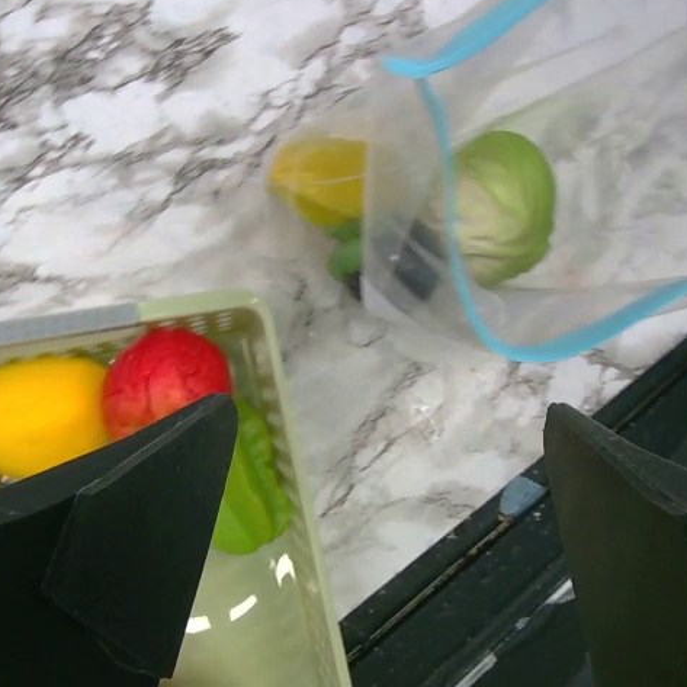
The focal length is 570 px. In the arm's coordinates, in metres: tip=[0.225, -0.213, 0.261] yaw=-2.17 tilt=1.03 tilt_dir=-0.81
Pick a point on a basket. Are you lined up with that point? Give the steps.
Basket: pixel (262, 628)
Spot straight below the gripper: (297, 414)
Error right in the picture: about -0.009 m
Error up in the picture: about -0.137 m
Picture right, in the arm's axes = (cos(yaw), sin(yaw)) = (cos(-2.17), sin(-2.17)) = (-0.564, -0.826)
Picture up, in the arm's axes = (-sin(yaw), cos(yaw)) = (0.826, -0.564)
Move = error right * picture right + error up * picture up = -0.009 * (-0.564, -0.826) + (-0.137) * (0.826, -0.564) = (-0.108, 0.085) m
Target = tip + move = (0.225, -0.213) + (-0.108, 0.085) = (0.117, -0.128) m
Distance to move = sqrt((-0.108)^2 + 0.085^2) = 0.137 m
Lined up (within 0.02 m)? 0.137 >= 0.02, so no
